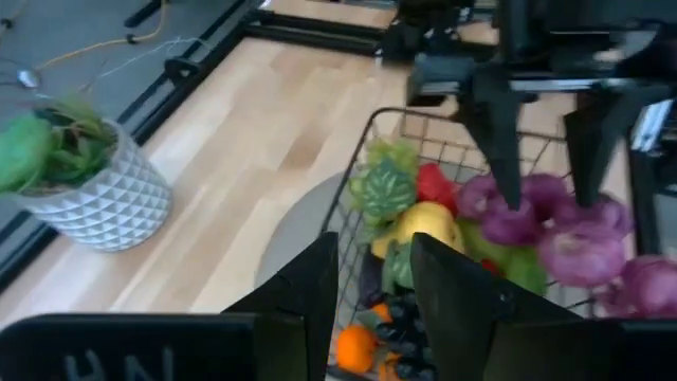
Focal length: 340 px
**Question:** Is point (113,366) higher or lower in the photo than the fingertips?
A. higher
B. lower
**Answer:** B. lower

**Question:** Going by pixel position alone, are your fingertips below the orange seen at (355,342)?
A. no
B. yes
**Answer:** A. no

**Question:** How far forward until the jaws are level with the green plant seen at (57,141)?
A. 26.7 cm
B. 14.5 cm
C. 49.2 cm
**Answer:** A. 26.7 cm

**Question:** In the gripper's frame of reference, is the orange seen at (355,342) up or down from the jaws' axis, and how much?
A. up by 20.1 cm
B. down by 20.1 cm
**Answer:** B. down by 20.1 cm

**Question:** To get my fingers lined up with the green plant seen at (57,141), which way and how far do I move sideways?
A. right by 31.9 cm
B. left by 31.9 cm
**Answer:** B. left by 31.9 cm

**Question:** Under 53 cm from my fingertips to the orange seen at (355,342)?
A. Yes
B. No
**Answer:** A. Yes

